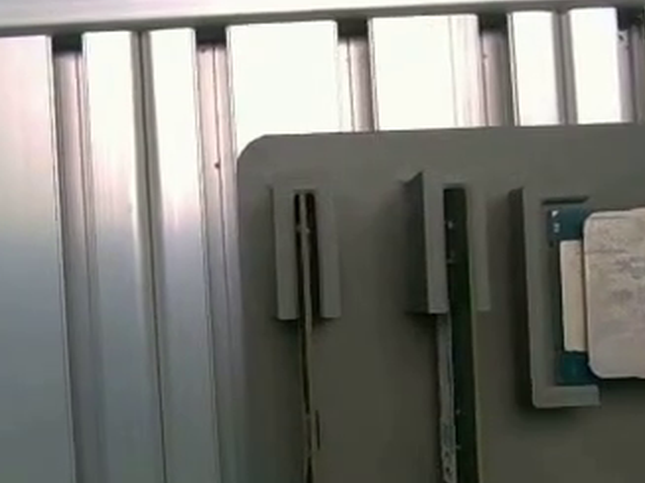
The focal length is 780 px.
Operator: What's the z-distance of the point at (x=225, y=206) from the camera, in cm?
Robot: 21.9cm
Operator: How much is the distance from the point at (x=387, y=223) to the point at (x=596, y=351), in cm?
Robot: 6.3cm
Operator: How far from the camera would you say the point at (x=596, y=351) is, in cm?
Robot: 20.0cm
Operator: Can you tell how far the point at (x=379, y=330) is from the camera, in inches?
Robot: 8.2in
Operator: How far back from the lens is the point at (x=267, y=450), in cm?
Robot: 20.6cm
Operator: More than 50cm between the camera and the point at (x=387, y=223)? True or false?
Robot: False
